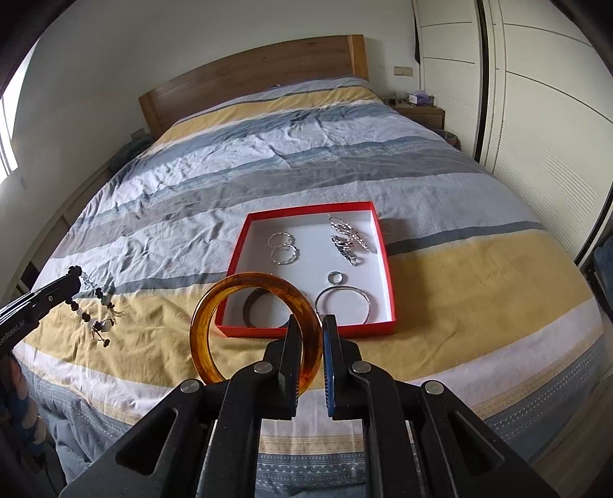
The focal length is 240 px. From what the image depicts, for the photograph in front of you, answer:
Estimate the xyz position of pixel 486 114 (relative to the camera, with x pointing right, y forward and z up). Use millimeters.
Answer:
(1029, 900, 864)

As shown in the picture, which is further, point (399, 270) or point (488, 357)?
point (399, 270)

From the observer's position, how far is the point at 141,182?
0.805 meters

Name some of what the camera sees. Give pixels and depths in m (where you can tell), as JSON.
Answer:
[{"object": "bed", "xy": [291, 153], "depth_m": 0.639}, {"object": "headboard", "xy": [253, 77], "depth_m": 1.327}, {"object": "tray", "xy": [385, 264], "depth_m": 0.277}, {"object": "small ring", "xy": [335, 278]}, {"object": "nightstand", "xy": [420, 112], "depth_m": 1.314}, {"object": "chain", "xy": [347, 239]}]

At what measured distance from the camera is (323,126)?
2.657 feet

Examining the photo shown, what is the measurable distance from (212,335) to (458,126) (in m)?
1.794

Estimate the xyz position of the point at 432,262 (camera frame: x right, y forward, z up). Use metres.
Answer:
(0.167, 0.298, -0.002)

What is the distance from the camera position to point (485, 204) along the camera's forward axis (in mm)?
363

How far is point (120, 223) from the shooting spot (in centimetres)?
56.9

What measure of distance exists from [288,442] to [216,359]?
13.6 cm

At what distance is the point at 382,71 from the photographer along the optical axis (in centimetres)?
138.2

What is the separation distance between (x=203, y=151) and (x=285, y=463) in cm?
107.0

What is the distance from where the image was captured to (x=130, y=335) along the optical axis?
28.3cm

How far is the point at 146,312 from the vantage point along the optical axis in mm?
316

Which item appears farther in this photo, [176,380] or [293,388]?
[176,380]

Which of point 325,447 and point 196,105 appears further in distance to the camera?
point 196,105

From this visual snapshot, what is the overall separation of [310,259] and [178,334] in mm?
223

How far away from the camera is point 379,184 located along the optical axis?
1.439 feet
